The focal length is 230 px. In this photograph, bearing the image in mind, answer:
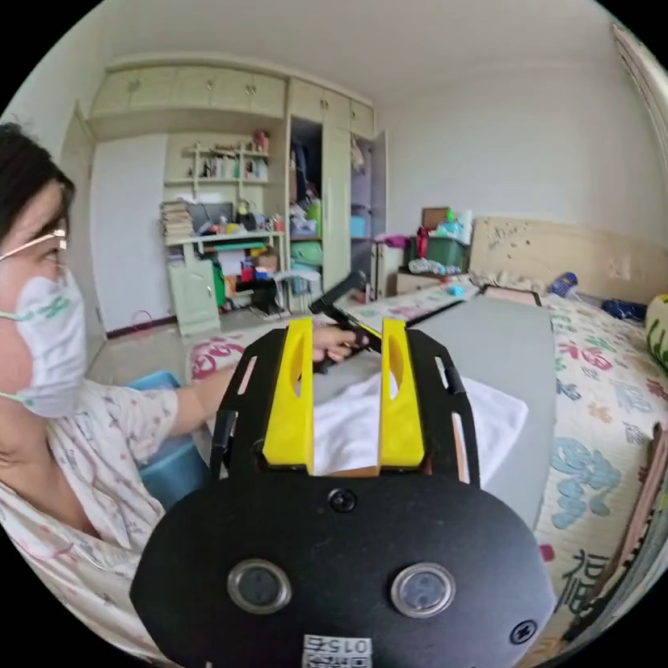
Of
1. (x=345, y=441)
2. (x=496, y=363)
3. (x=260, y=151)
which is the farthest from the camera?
(x=260, y=151)

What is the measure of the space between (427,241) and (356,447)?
2902mm

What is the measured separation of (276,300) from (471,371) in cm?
267.8

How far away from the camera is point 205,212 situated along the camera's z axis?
2.666 metres

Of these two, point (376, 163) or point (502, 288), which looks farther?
point (376, 163)

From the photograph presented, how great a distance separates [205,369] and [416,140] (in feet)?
13.324

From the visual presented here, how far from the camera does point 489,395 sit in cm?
43.9

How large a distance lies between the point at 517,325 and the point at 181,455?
5.191 ft

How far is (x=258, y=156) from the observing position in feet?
9.052

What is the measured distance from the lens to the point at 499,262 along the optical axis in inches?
88.66

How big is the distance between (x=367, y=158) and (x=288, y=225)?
2.081 m

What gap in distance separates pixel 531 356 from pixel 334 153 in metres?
3.743

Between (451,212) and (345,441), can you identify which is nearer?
(345,441)

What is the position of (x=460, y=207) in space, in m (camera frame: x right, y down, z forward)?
(1.719, -1.716, 2.521)

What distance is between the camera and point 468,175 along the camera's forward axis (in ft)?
7.484

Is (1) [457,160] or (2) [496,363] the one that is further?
(1) [457,160]

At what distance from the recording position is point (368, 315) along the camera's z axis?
46.43 inches

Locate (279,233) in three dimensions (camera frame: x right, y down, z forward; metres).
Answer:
(-0.760, -1.388, 2.911)

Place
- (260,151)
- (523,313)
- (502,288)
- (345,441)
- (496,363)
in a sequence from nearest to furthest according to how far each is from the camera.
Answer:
(345,441) → (496,363) → (523,313) → (502,288) → (260,151)

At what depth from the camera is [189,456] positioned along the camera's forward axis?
66.8cm

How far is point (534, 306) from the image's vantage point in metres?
1.297

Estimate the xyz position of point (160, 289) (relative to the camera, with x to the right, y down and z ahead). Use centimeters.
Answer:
(-259.2, -62.9, 277.5)

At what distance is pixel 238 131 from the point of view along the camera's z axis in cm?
247.8
